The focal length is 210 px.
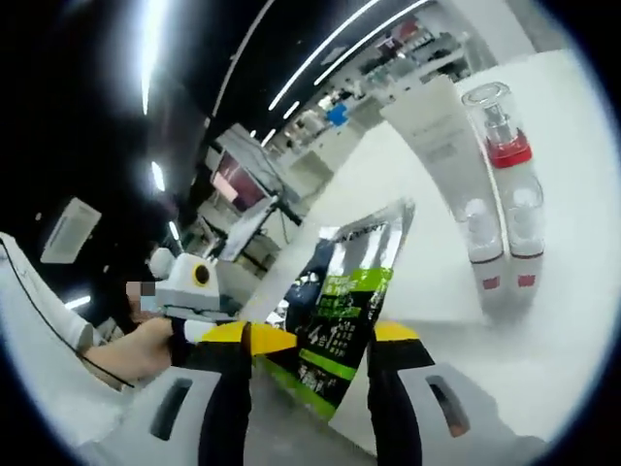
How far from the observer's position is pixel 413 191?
359mm

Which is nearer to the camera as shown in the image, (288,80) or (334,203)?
(334,203)

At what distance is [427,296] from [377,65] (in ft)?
17.052

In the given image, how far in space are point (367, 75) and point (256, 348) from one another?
530.3 cm

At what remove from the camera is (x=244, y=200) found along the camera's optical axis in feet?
2.623

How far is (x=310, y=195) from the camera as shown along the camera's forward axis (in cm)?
373.0

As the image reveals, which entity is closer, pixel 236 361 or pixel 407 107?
pixel 236 361

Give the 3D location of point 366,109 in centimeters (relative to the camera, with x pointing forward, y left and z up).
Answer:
(168.2, -57.4, 121.2)

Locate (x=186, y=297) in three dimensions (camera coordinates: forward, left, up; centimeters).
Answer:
(18.8, 13.1, -6.9)

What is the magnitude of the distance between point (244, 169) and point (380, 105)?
1645mm

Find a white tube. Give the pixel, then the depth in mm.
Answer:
(441, 146), 112 mm

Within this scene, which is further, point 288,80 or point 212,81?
point 288,80

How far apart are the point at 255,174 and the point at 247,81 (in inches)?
144.08

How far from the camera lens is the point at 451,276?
0.188 metres

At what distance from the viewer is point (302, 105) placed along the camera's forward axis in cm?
439.7

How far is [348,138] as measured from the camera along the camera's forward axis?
2406 mm

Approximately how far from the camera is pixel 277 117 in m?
4.544

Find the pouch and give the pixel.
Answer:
(344, 301)

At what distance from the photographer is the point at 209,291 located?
218 millimetres
